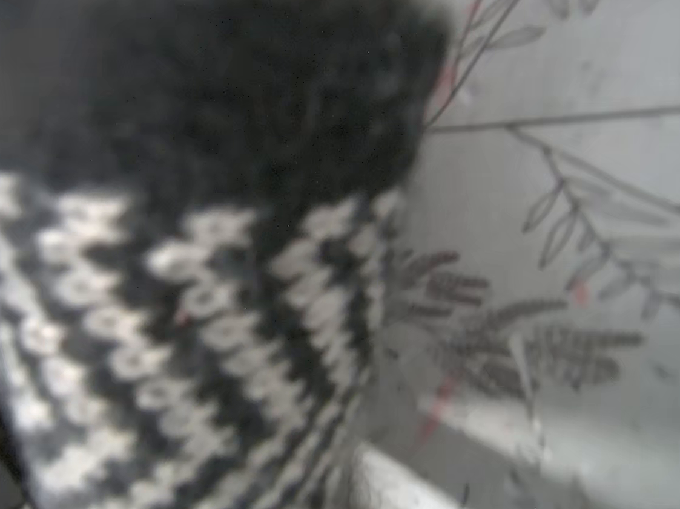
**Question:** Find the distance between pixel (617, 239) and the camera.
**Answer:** Its depth is about 2.9 inches.

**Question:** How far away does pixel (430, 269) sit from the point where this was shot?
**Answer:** It's 3.6 inches away.

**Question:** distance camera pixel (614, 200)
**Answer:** It's 2.9 inches away.

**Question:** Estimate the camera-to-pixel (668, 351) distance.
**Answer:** Roughly 2.9 inches.

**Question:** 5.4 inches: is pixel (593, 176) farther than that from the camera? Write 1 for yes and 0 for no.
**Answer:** 0

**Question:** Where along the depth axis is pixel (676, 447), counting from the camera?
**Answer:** The camera is 3.0 inches from pixel (676, 447).

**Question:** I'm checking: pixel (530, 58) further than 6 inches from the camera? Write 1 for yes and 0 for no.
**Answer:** 0

